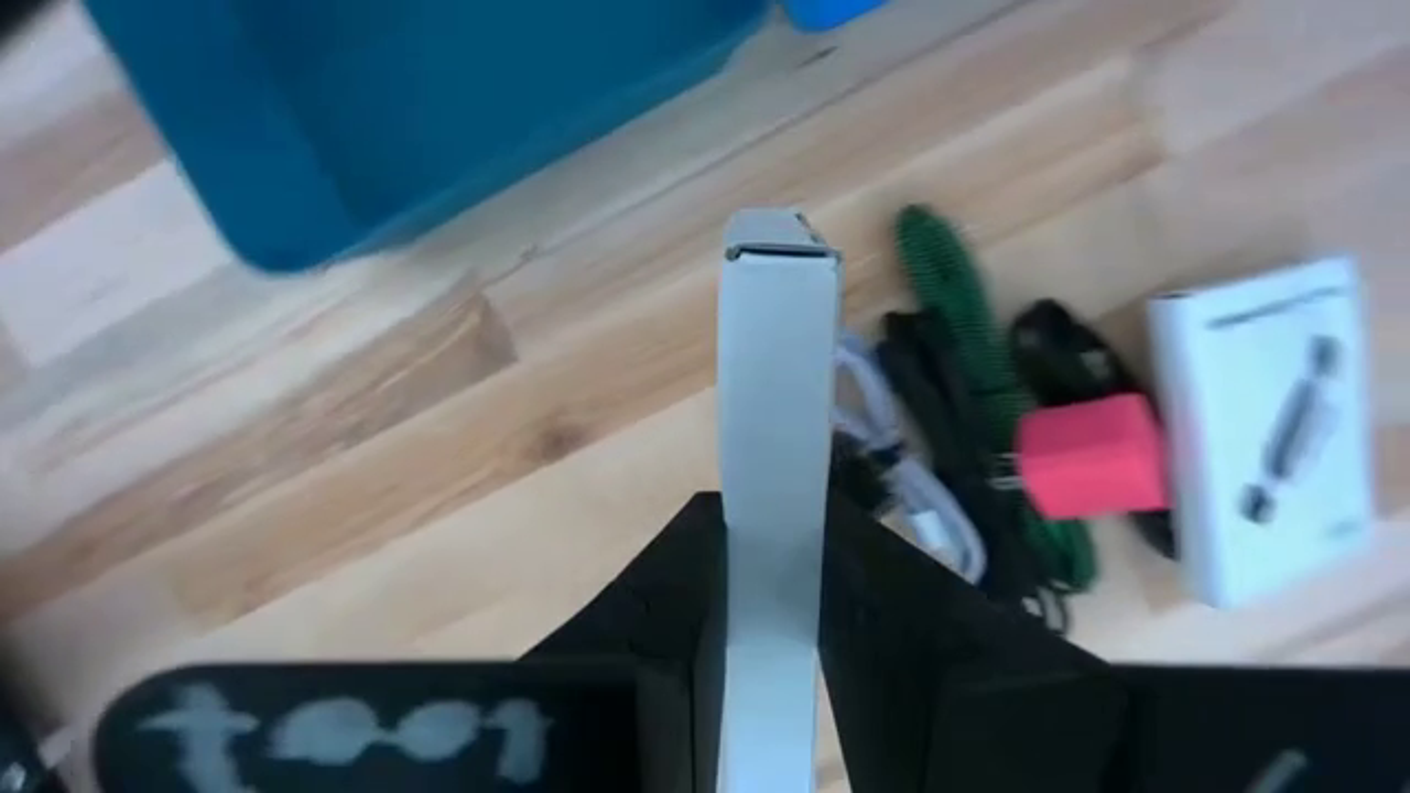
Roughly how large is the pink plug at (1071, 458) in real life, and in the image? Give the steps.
Real size ≈ 4.8 cm
Opposite edges: (1018, 464), (1162, 449)
Size in pixels = √((1162 − 1018)² + (464 − 449)²) = 145 px
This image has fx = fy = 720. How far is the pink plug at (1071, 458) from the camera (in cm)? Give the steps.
Depth = focal length × real size ÷ size in pixels = 720 × 4.8 ÷ 145 = 23.8 cm
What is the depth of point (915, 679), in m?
0.065
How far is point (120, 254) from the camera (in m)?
0.283
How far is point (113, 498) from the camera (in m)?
0.304
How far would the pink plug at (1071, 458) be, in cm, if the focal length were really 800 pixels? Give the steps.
Depth = focal length × real size ÷ size in pixels = 800 × 4.8 ÷ 145 = 26.5 cm
